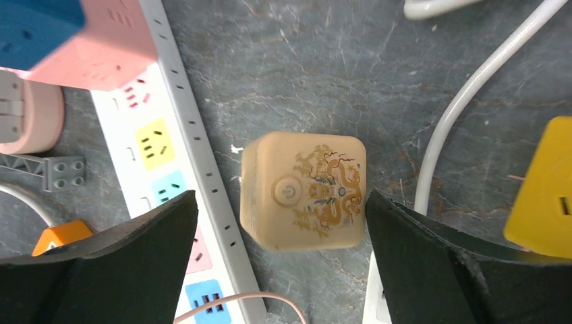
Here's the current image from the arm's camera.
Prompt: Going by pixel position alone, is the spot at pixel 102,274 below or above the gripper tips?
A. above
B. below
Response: B.

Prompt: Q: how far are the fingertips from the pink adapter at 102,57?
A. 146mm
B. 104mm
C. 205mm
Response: A.

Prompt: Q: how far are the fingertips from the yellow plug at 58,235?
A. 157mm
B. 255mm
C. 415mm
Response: B.

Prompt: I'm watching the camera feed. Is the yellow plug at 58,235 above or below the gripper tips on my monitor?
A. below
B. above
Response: A.

